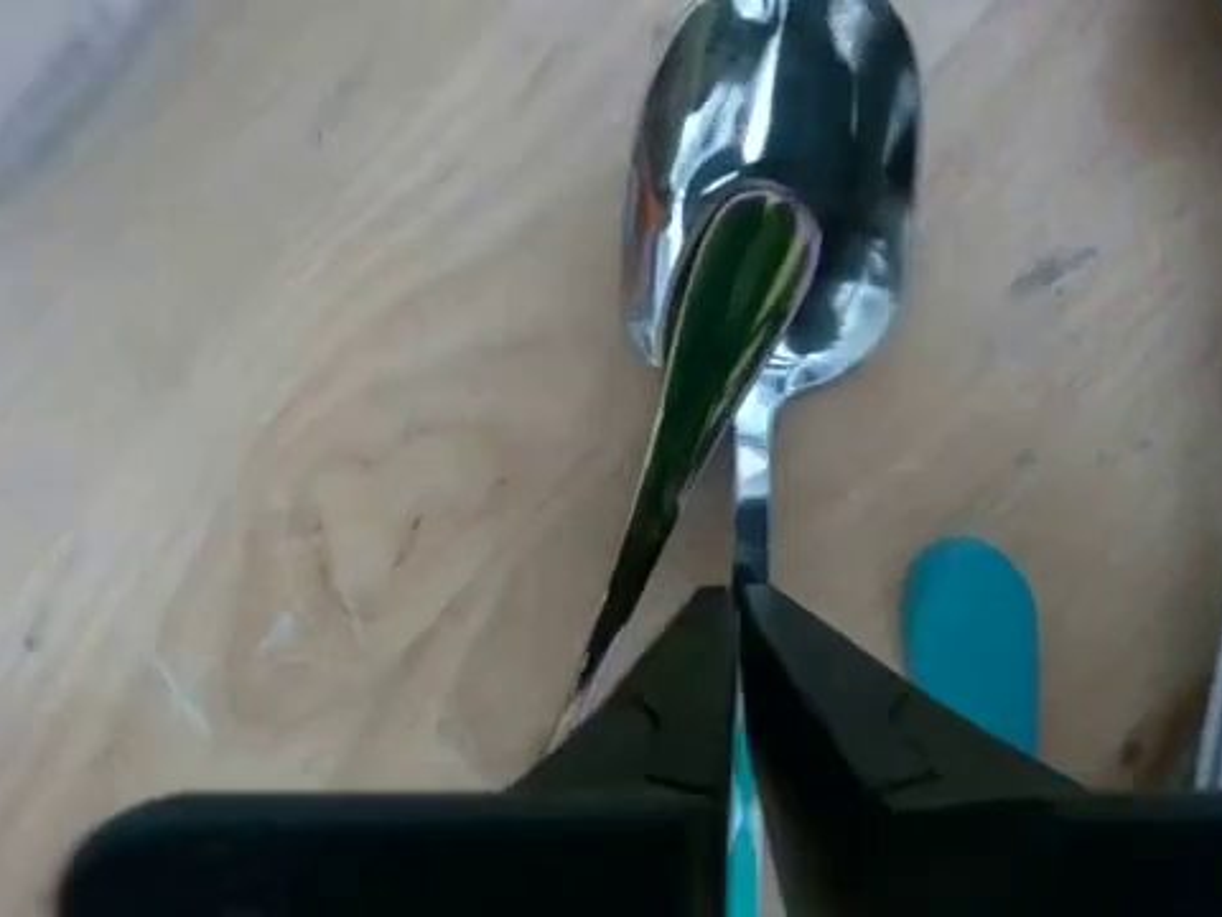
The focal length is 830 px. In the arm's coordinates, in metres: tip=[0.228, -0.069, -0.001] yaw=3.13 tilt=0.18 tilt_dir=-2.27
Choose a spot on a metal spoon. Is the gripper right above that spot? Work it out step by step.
Metal spoon: pixel (775, 169)
Where the gripper would land: (712, 583)
Error right in the image ≈ 0.004 m
Error up in the image ≈ 0.055 m
Image right, in the arm's axes = (cos(yaw), sin(yaw)) = (cos(3.13), sin(3.13)) = (-1.000, 0.012)
Image up, in the arm's axes = (-sin(yaw), cos(yaw)) = (-0.012, -1.000)
Move = error right · image right + error up · image up = 0.004 · (-1.000, 0.012) + 0.055 · (-0.012, -1.000) = (-0.005, -0.055) m
Target = tip + move = (0.228, -0.069) + (-0.005, -0.055) = (0.223, -0.124) m
Length of the move = √((-0.005)² + (-0.055)²) = 0.055 m
Lined up (within 0.02 m)? 0.055 ≥ 0.02, so no
